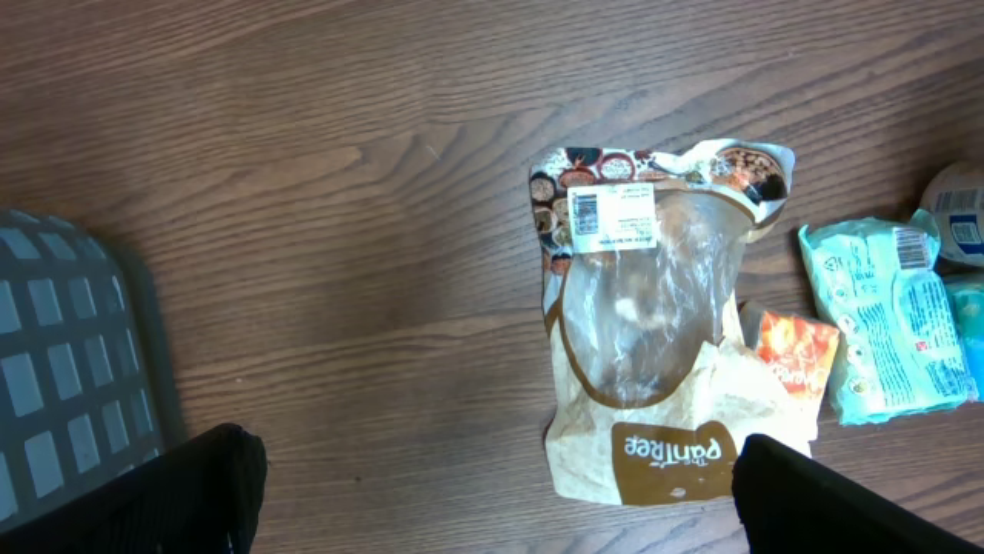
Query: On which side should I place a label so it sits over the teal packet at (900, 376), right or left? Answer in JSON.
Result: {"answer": "right"}
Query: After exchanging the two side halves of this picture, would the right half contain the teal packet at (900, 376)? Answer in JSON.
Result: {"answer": "no"}
